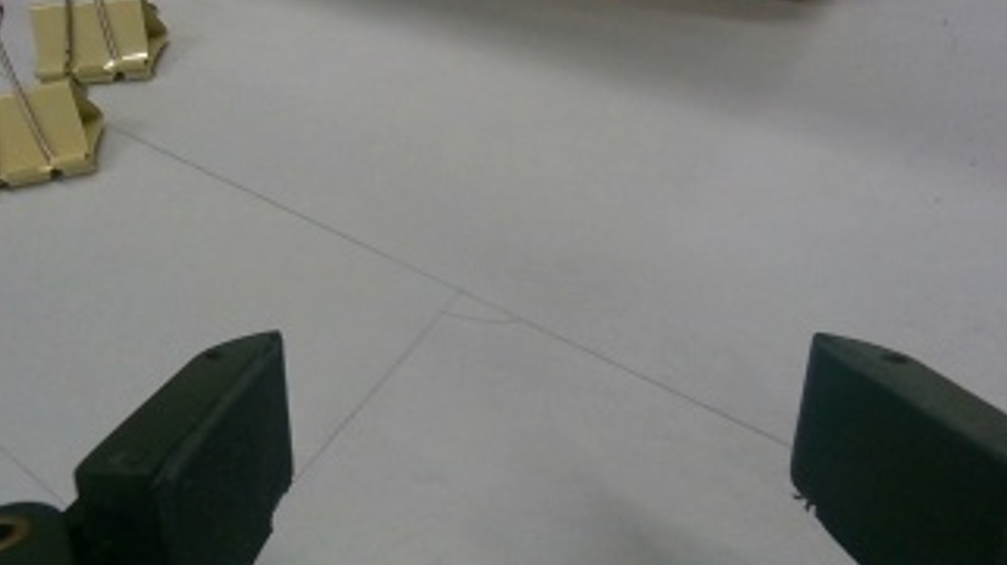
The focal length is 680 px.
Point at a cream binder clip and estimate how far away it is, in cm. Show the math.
Location: (98, 32)
Edges: (32, 21), (158, 21)
Size in the image = 158 - 32 = 126 px
Real size ≈ 4.3 cm
Distance from the camera = focal length * real size / size in the image = 680 * 4.3 / 126 = 23.2 cm
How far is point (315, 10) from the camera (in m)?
0.264
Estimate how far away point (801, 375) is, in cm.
15.1
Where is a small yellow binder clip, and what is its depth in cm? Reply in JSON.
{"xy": [23, 133], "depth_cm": 20.9}
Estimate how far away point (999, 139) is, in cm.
19.1
